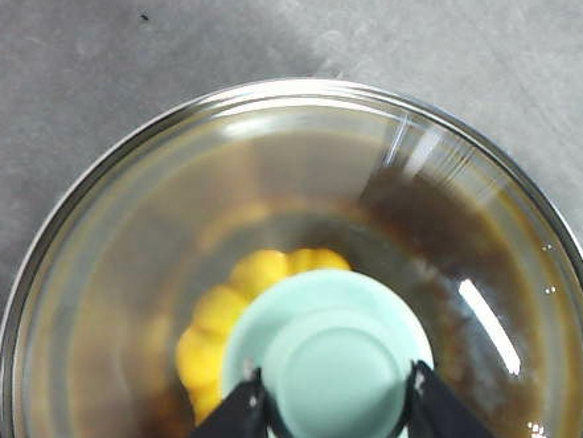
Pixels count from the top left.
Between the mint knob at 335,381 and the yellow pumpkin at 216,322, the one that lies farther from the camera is the yellow pumpkin.
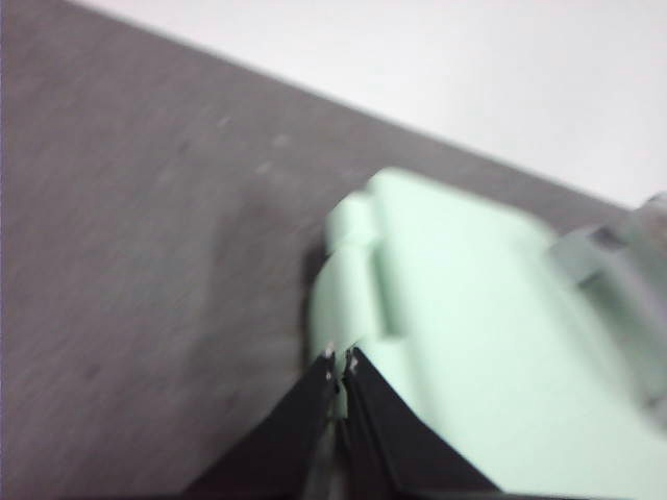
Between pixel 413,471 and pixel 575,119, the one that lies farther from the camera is pixel 575,119.
